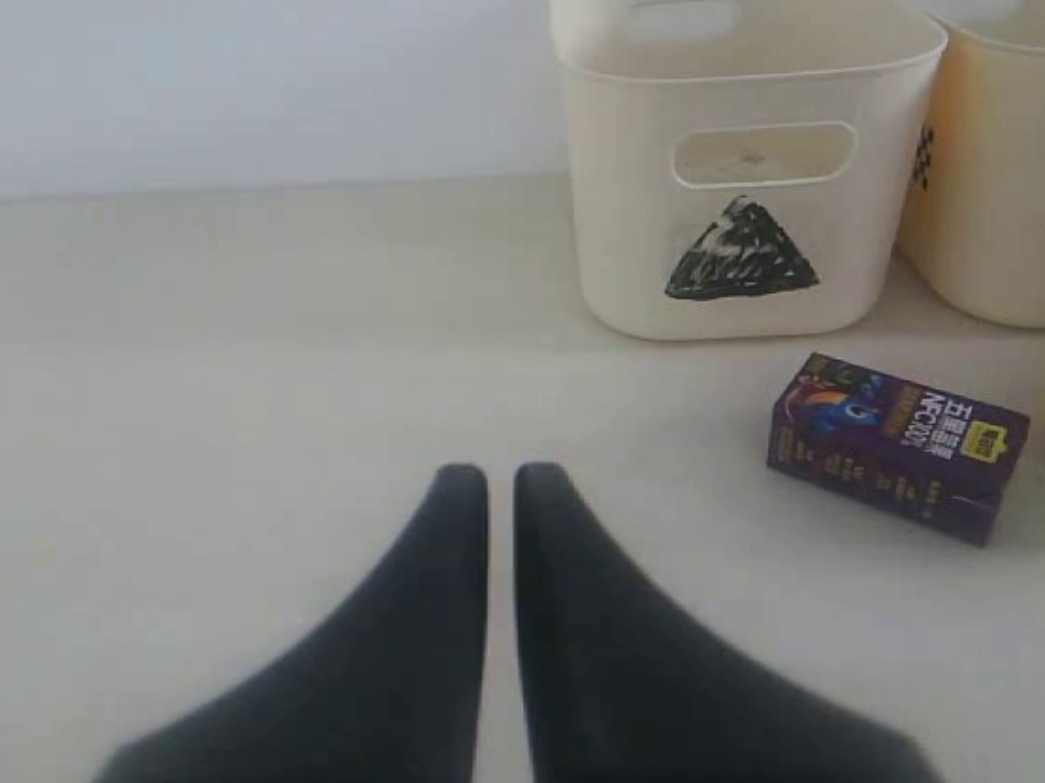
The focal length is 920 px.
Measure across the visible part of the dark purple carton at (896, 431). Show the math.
Actual size ≈ 5.5 cm
Edge pixels: (870, 503), (915, 383)
Apparent size = √((915 − 870)² + (503 − 383)²) = 128 px
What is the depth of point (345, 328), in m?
0.53
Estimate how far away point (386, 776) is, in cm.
5.1
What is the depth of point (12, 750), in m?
0.32
